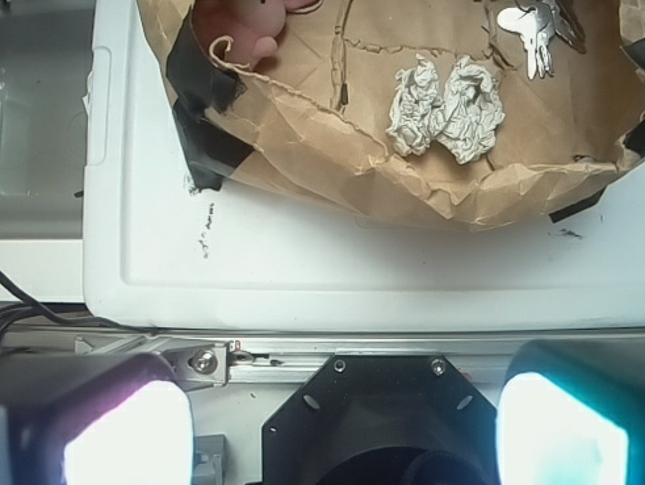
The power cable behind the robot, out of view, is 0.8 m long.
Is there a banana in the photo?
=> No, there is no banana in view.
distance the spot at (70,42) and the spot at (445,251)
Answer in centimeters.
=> Estimated: 32.2 cm.
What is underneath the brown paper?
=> The brown paper is on a white plastic surface.
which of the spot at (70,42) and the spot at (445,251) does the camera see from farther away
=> The spot at (70,42).
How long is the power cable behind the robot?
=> 0.8 m long
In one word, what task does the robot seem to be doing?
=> Picking
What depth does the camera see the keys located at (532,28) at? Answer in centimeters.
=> 27.6 cm or so.
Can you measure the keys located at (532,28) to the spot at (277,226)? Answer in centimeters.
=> The distance is about 21.5 cm.
